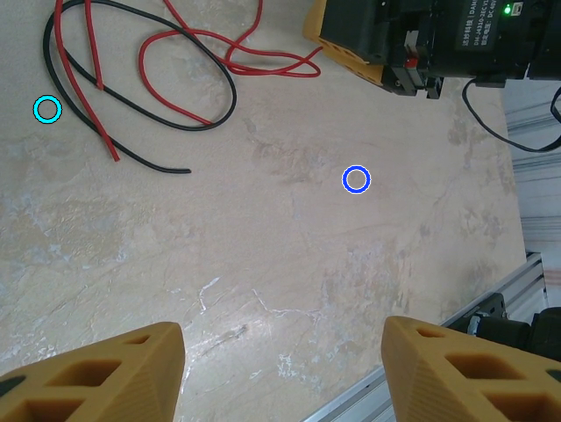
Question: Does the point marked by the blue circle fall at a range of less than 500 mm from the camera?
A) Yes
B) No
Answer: A

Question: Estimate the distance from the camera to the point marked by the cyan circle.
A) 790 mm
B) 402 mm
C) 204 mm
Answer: C

